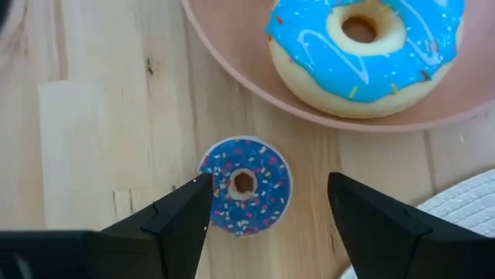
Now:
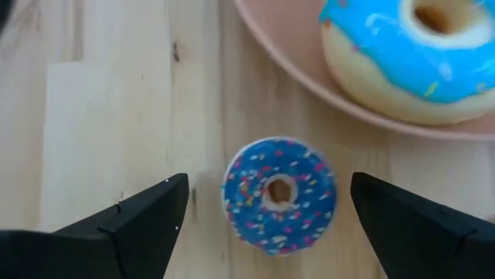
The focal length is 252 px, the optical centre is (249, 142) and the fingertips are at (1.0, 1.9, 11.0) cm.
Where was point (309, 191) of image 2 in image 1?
[265, 181]
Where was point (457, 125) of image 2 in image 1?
[387, 118]
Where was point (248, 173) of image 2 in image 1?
[213, 170]
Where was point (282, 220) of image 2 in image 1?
[244, 207]
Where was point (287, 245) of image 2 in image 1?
[249, 227]
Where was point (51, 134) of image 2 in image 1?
[48, 145]
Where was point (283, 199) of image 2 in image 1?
[248, 189]
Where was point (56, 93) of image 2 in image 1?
[48, 109]
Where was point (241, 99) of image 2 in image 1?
[209, 103]
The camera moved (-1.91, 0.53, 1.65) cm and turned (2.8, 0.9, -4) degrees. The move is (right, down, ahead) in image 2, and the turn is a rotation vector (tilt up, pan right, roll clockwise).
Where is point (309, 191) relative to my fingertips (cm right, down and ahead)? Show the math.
In image 1: (265, 181)
Lens distortion: small
With the camera's turn undone = (265, 181) rotated by (-2.8, -0.9, 4) degrees = (258, 195)
Shift in x = 258 - 309 = -51 px
Pixels from centre = 258 - 249 = 9 px
Depth = (focal length * move right - pixels from centre * move ahead) / shift = (252 * (-1.91) - 9 * 1.65) / (-51) = (-481.32 - 14.85) / (-51) = -496.17 / (-51) = 9.7 cm
Right of the camera = (x - centre x) * depth / focal length = (309 - 249) * 9.7 / 252 = 2.3 cm
Down from the camera = (y - centre y) * depth / focal length = (191 - 142) * 9.7 / 252 = 1.9 cm
From the fingertips = (right, down, depth) - fingertips = (2.3, 1.9, 9.7) - (1.0, 1.9, 11.0) = (1.3, 0.0, -1.3) cm
Would closing now pinch that exact spot? yes
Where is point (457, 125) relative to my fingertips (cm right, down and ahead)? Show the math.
In image 1: (387, 118)
Lens distortion: small
With the camera's turn undone = (387, 118) rotated by (-2.8, -0.9, 4) degrees = (382, 140)
Shift in x = 382 - 457 = -75 px
Pixels from centre = 382 - 249 = 133 px
Depth = (focal length * move right - pixels from centre * move ahead) / shift = (252 * (-1.91) - 133 * 1.65) / (-75) = (-481.32 - 219.45) / (-75) = -700.77 / (-75) = 9.3 cm
Right of the camera = (x - centre x) * depth / focal length = (457 - 249) * 9.3 / 252 = 7.7 cm
Down from the camera = (y - centre y) * depth / focal length = (125 - 142) * 9.3 / 252 = -0.6 cm
From the fingertips = (right, down, depth) - fingertips = (7.7, -0.6, 9.3) - (1.0, 1.9, 11.0) = (6.7, -2.5, -1.7) cm
Would closing now pinch that exact spot? no
